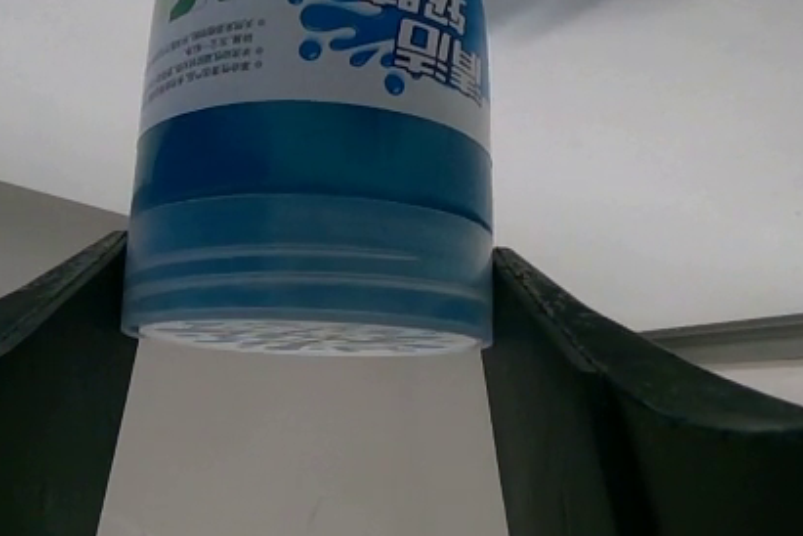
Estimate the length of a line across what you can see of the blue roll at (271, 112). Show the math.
Actual size ≈ 5.9 cm
Edge pixels: (142, 110), (489, 118)
Size in the image = sqrt((489 - 142)^2 + (118 - 110)^2) = 347 px
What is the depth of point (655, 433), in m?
0.06
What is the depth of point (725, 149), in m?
0.21
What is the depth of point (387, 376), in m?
0.44
